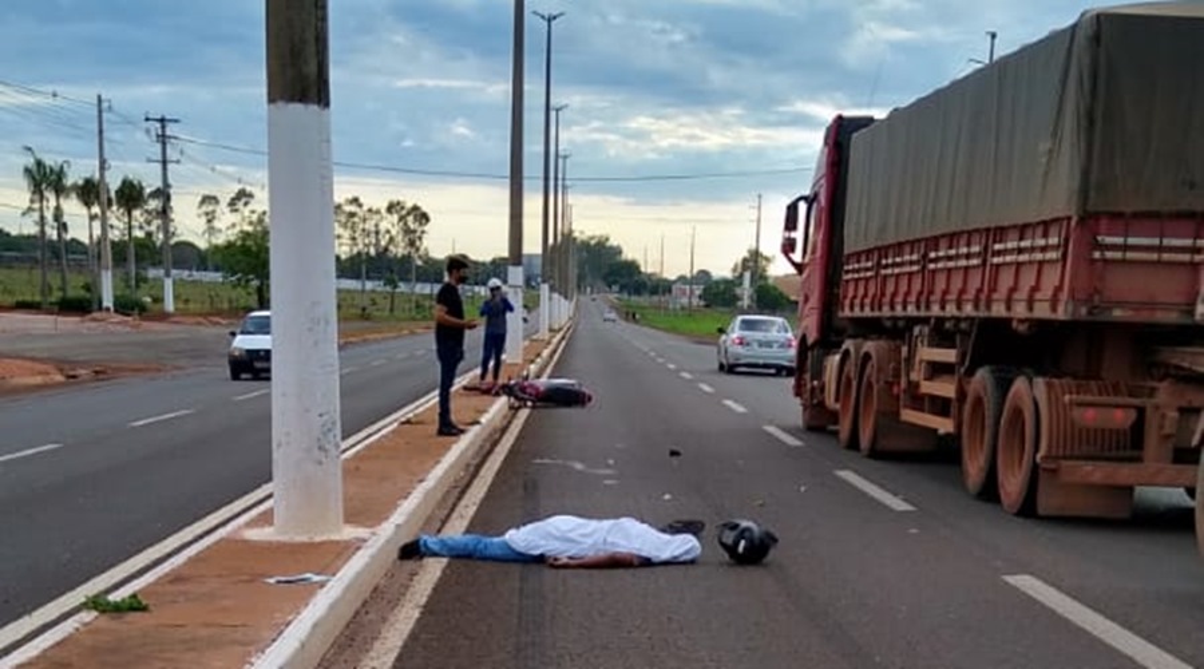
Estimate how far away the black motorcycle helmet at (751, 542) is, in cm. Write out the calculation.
Endpoints: (717, 542), (778, 542)
Physical span ~ 40.0 cm
Span in the image = 778 - 717 = 61 px
Focal length ~ 1370 px
Depth = focal length * physical span / span in the image = 1370 * 40.0 / 61 = 898.4 cm
